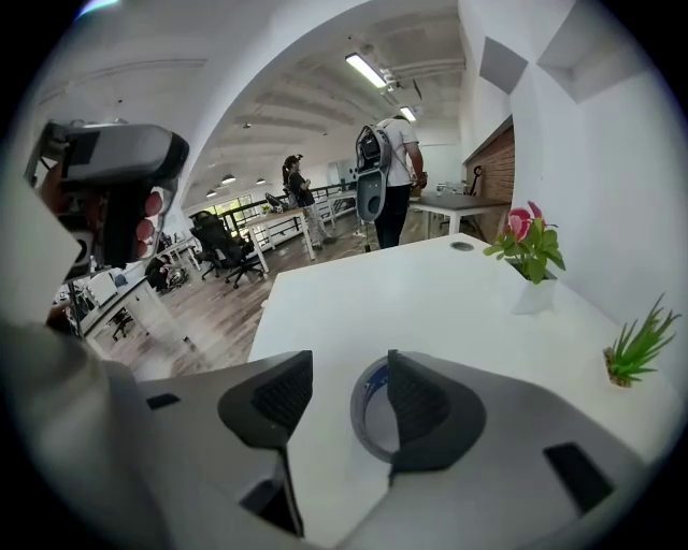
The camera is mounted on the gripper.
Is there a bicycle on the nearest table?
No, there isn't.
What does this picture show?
A gripper holds its jaws over a roll of tape on a white table with plants, in a bright office where people stand among desks and chairs.
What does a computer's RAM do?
It temporarily holds the data and programs the computer is currently using.
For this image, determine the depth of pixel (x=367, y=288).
Approx. 0.312 m.
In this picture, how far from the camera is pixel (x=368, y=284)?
Approx. 0.323 m.
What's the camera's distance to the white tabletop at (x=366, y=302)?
Approx. 0.277 m.
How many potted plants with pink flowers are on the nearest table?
There is one potted plant with pink flowers.
